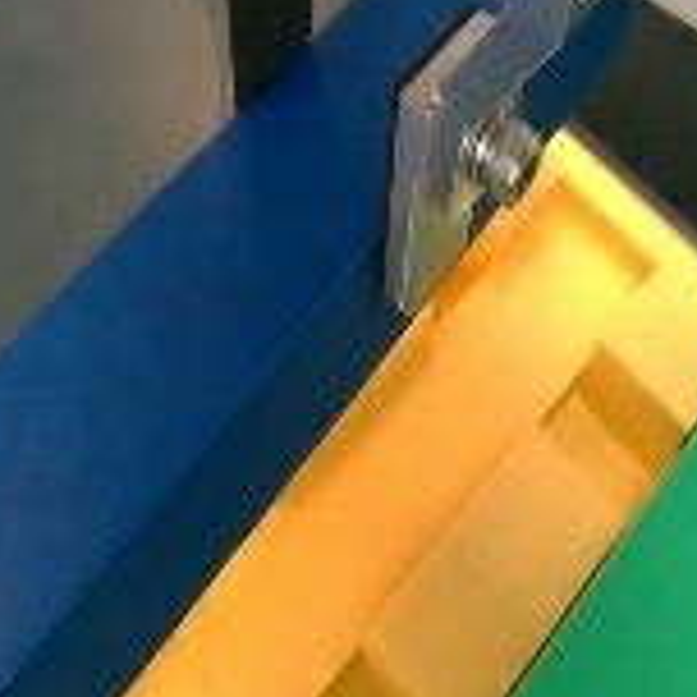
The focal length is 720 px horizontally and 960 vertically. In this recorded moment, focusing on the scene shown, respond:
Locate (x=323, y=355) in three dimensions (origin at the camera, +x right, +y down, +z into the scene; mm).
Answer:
(-5, 1, 139)

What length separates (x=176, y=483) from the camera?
0.381 feet

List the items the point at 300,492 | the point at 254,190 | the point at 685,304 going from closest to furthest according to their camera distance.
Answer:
1. the point at 254,190
2. the point at 300,492
3. the point at 685,304

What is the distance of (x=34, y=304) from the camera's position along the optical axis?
0.285m

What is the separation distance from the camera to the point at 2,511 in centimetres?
11.2

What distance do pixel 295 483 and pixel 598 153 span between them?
0.203 meters

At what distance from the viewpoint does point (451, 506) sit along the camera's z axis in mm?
213

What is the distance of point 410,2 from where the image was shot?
169 mm

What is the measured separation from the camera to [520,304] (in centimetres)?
24.5

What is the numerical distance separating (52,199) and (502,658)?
0.235 m

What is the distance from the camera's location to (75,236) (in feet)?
0.984

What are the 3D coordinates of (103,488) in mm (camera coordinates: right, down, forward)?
(-40, 17, 115)

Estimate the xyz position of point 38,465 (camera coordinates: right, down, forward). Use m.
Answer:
(-0.052, 0.015, 0.116)

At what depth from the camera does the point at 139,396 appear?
0.401 ft

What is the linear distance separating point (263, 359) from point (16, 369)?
0.146 feet

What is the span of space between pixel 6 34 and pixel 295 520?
26.2 cm

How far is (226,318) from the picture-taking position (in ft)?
0.427

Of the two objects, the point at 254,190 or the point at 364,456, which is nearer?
the point at 254,190

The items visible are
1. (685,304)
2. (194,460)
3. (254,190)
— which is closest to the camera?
(194,460)

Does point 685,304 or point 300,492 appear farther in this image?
point 685,304

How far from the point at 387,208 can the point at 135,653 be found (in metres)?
0.076

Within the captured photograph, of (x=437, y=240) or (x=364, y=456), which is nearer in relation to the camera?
(x=437, y=240)

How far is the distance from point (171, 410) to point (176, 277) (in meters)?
0.022
